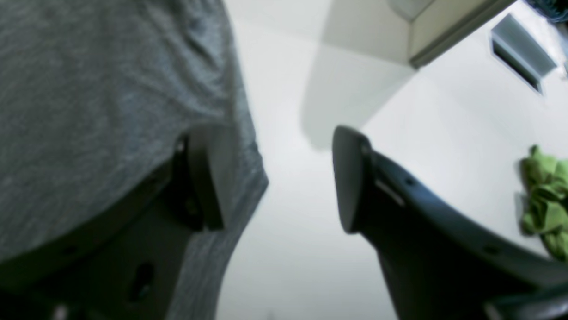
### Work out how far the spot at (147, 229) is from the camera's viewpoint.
7.0 cm.

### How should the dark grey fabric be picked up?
Pinch an edge and lift gently

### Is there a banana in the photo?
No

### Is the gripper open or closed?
Open

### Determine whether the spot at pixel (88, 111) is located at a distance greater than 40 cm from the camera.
No.

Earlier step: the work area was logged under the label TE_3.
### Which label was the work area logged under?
TE_3

